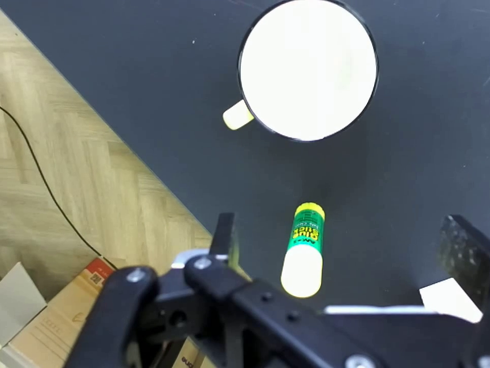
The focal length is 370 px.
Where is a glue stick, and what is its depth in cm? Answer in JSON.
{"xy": [305, 245], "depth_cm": 30.4}
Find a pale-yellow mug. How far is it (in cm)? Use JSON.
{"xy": [308, 71], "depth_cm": 24.9}
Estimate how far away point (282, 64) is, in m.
0.25
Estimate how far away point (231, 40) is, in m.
0.33
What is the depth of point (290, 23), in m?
0.24
